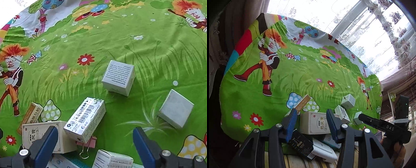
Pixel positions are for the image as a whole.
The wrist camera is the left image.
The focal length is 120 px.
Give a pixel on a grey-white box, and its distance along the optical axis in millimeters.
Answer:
[174, 109], 151 millimeters

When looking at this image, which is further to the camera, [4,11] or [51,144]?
[4,11]

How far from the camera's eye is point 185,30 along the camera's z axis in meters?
0.23

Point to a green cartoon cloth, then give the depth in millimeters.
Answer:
(154, 35), 245 millimeters

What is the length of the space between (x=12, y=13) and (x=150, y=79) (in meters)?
0.70

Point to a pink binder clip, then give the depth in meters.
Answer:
[87,146], 0.180 meters

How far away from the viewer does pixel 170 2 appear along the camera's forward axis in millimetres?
277

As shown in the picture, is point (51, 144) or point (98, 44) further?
point (98, 44)

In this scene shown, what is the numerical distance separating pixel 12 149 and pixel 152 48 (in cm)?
41.3

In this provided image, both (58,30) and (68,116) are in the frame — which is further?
(58,30)

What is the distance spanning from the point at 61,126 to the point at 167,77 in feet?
0.65

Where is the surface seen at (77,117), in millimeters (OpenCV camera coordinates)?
(-38, 49, 176)

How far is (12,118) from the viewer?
0.894ft

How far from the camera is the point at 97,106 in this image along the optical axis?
0.622ft

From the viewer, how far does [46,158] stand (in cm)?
7.4

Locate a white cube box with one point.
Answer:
[118, 77]

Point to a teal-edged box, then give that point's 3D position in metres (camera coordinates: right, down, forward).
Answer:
(72,167), at (-0.048, 0.131, 0.159)

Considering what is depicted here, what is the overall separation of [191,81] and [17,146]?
41.7 centimetres

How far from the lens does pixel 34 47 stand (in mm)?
364

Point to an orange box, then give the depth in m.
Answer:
[30, 116], 0.220 m

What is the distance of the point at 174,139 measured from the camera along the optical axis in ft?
0.53

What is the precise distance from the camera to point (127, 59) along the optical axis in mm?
239

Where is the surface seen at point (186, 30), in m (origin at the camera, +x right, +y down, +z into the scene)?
(0.198, -0.132, 0.229)
